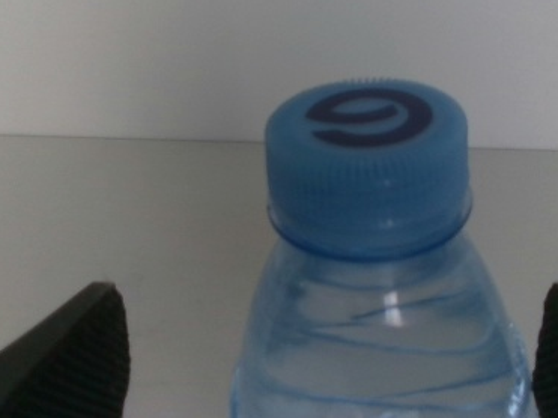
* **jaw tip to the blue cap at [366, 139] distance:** 292 mm
